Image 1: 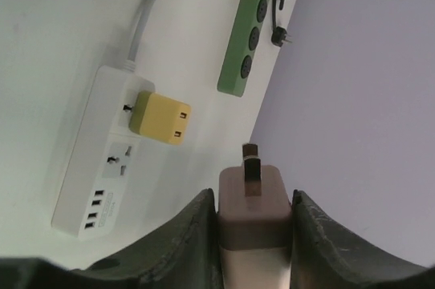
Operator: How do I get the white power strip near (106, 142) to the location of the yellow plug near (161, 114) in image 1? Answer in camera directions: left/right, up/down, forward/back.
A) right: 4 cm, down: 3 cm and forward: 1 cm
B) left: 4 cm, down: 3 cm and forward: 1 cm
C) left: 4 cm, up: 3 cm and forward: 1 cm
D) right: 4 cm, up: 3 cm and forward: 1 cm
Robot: D
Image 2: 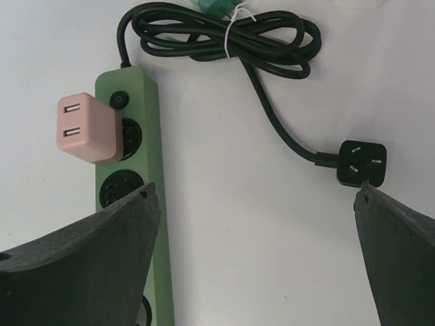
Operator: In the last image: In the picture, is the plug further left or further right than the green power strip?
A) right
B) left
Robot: A
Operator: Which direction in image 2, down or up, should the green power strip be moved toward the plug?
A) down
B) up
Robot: A
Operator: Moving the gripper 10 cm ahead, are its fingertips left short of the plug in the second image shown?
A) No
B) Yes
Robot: A
